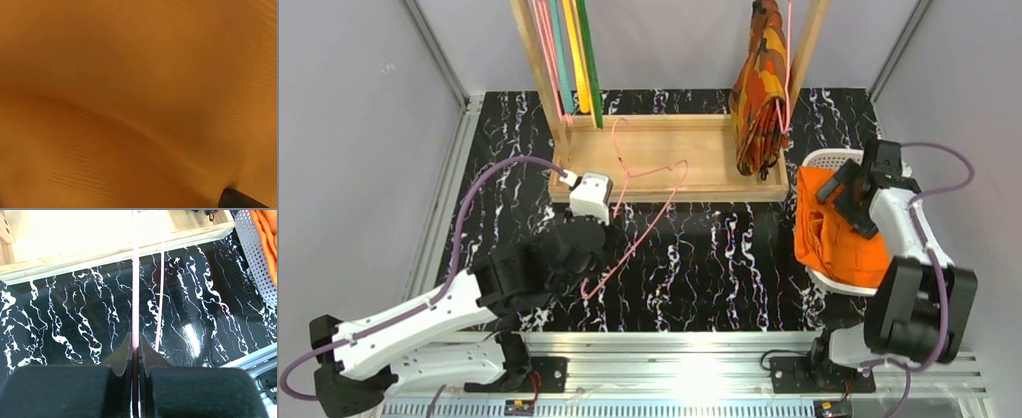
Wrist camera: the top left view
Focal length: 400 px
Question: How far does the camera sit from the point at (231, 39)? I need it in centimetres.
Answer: around 11.3 centimetres

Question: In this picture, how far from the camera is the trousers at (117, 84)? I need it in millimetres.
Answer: around 118 millimetres

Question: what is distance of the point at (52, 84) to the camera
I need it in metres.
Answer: around 0.118 metres

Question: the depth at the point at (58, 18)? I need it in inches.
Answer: around 4.4 inches

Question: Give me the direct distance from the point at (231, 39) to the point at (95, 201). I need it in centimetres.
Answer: around 6.4 centimetres

